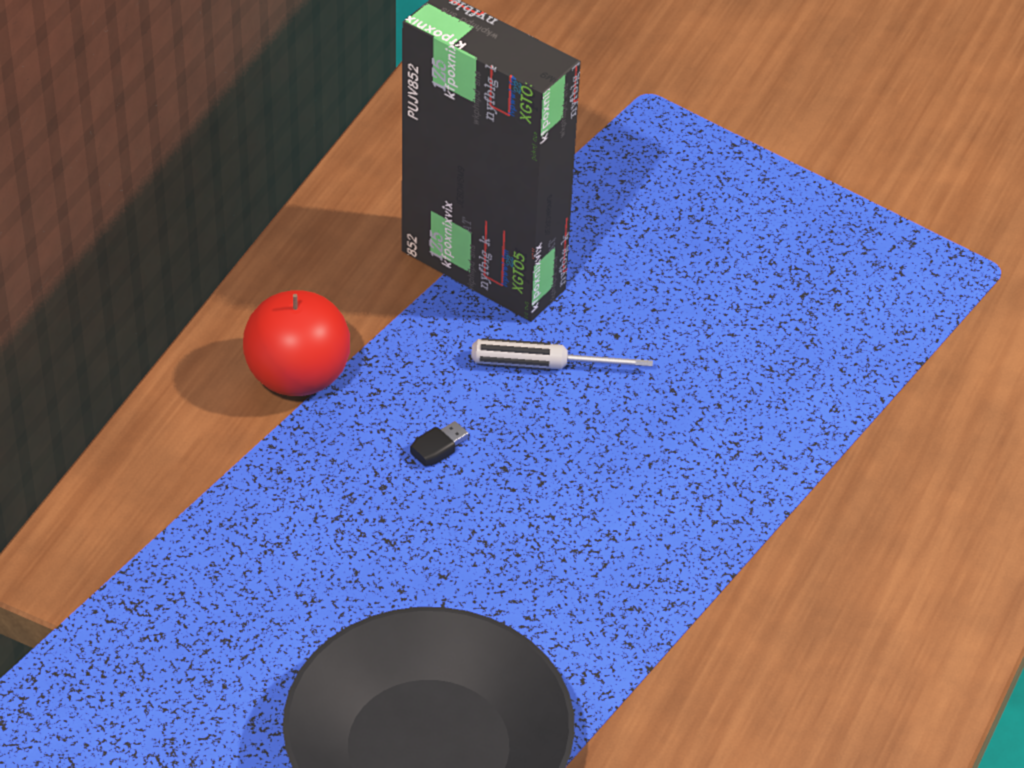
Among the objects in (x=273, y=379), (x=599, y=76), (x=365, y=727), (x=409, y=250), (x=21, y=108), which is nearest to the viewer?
(x=365, y=727)

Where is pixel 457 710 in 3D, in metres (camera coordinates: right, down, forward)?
(-0.028, 0.168, 1.424)

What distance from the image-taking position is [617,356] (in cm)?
160.5

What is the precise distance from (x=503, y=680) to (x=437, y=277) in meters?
0.310

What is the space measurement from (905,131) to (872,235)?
10.2 cm

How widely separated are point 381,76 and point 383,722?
3.892 feet

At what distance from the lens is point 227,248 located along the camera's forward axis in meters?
2.327

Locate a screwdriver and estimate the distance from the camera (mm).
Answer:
(535, 355), 1586 mm

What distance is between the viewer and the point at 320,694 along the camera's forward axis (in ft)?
4.636

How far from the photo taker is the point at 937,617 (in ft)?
4.862

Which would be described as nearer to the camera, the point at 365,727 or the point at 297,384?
the point at 365,727

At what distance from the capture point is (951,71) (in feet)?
5.877

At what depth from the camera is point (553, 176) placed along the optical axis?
155.2 centimetres

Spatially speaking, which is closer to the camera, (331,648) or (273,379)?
(331,648)

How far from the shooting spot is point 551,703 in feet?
4.625

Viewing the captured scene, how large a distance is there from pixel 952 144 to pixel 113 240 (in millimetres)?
697

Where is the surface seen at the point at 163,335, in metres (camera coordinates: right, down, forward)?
(-0.287, -0.040, 2.269)

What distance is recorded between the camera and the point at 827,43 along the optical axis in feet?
5.927
